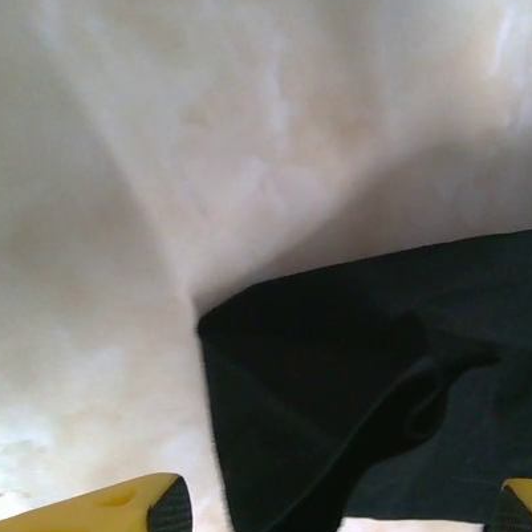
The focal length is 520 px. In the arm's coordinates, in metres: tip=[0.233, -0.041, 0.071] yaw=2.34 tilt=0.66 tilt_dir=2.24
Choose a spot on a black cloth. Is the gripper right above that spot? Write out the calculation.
Black cloth: pixel (316, 349)
Going straight down, the gripper lands at: (219, 370)
Error right in the image ≈ 0.024 m
Error up in the image ≈ 0.000 m
Image right, in the arm's axes = (cos(yaw), sin(yaw)) = (cos(2.34), sin(2.34)) = (-0.696, 0.718)
Image up, in the arm's axes = (-sin(yaw), cos(yaw)) = (-0.718, -0.696)
Move = error right * image right + error up * image up = 0.024 * (-0.696, 0.718) + 0.000 * (-0.718, -0.696) = (-0.017, 0.017) m
Target = tip + move = (0.233, -0.041) + (-0.017, 0.017) = (0.216, -0.024) m
Distance to move = sqrt((-0.017)^2 + 0.017^2) = 0.024 m
Lined up (within 0.02 m)? 0.024 >= 0.02, so no
